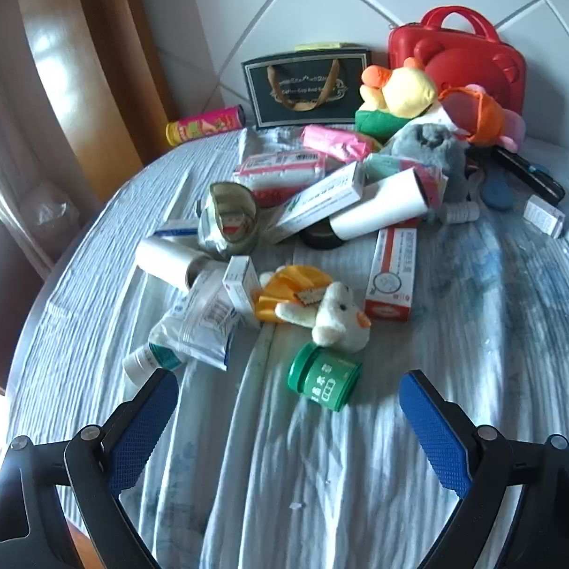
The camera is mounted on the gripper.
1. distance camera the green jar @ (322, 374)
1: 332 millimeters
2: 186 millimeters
2
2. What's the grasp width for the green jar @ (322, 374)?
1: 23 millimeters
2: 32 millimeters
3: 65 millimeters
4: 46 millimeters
4
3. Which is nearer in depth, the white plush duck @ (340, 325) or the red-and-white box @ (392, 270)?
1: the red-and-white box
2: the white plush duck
2
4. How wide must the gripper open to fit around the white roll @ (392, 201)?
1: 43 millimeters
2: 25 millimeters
1
